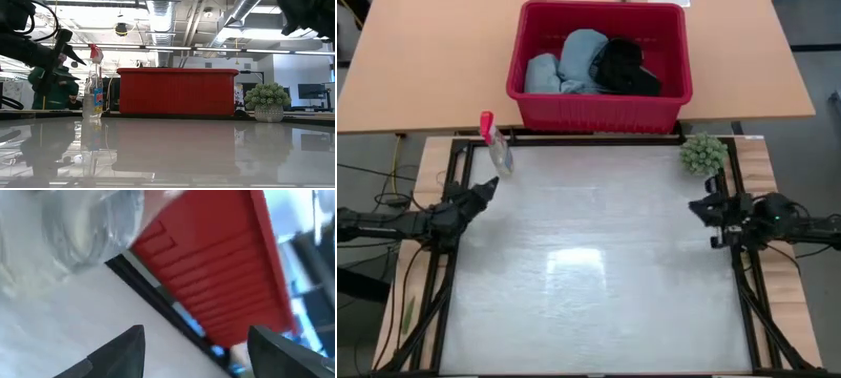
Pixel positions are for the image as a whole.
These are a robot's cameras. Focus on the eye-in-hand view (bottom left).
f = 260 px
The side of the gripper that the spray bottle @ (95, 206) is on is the left.
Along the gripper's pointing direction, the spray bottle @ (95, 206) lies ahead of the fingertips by 7.7 cm.
